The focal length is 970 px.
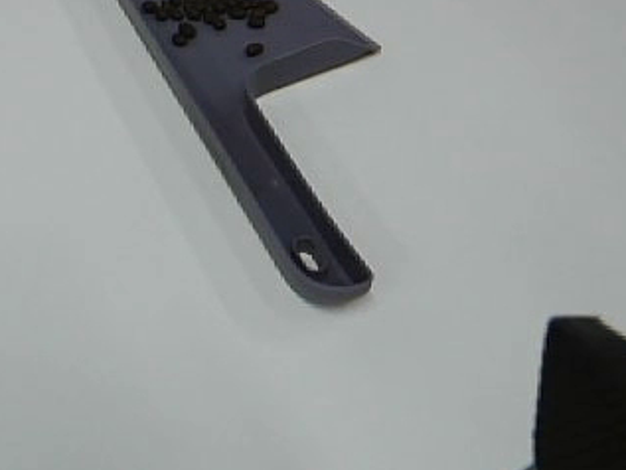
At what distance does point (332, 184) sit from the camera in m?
0.453

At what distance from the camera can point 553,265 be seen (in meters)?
0.428

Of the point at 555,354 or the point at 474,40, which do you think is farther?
the point at 474,40

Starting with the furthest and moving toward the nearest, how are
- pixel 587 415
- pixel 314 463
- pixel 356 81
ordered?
pixel 356 81 → pixel 314 463 → pixel 587 415

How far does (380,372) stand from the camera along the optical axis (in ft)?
1.304

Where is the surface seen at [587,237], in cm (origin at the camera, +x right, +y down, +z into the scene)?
(11.8, 0.0, 43.7)

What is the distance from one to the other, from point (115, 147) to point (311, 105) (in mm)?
99

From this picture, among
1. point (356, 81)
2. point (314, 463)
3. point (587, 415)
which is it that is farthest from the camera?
point (356, 81)

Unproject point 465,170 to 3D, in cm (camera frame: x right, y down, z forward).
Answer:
(7.0, -3.0, 45.8)

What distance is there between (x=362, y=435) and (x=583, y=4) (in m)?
0.275

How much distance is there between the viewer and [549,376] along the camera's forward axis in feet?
0.397

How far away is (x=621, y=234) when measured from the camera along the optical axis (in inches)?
17.25

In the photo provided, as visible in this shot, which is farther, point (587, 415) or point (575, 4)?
point (575, 4)

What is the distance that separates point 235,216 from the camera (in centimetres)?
44.2

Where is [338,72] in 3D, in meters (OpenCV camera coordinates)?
(0.013, -0.083, 0.495)

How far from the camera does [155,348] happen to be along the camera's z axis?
40.2 cm

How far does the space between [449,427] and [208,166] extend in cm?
16.3

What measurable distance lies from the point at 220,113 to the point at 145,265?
0.094 meters

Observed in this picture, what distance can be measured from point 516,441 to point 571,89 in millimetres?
190

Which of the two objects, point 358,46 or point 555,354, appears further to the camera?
point 358,46

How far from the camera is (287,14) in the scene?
0.519 meters

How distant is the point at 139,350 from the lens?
40.2 centimetres

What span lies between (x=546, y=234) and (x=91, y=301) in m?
0.199
